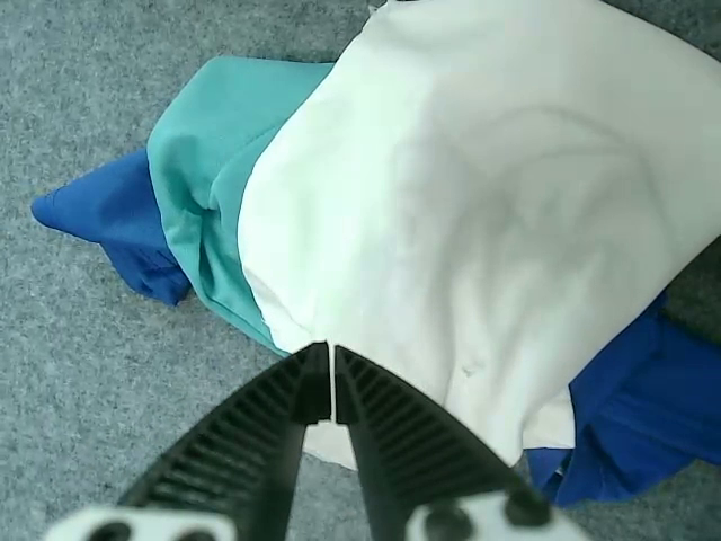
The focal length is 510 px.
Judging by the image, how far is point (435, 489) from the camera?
8.3 centimetres

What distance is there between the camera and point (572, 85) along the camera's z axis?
0.614ft

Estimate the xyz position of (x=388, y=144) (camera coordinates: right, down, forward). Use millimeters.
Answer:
(11, -46, 187)

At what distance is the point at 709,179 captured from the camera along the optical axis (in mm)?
194

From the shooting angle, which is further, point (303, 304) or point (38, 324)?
point (38, 324)

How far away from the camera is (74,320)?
307 mm

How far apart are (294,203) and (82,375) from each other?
0.20 meters

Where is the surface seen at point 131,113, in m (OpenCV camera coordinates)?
(-0.129, -0.090, 0.291)

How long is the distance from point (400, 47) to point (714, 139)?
124 mm

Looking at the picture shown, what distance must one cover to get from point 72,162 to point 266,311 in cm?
16.5

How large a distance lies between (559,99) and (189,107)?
0.500ft

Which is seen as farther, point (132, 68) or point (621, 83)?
point (132, 68)

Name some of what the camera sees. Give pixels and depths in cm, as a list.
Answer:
- crumpled white cloth shirt (486,204): 19.1 cm

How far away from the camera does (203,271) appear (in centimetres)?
24.0

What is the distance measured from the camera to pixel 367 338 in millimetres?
195

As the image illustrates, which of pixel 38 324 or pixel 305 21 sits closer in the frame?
pixel 305 21

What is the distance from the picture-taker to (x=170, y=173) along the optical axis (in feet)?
0.74

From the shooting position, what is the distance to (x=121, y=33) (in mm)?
290
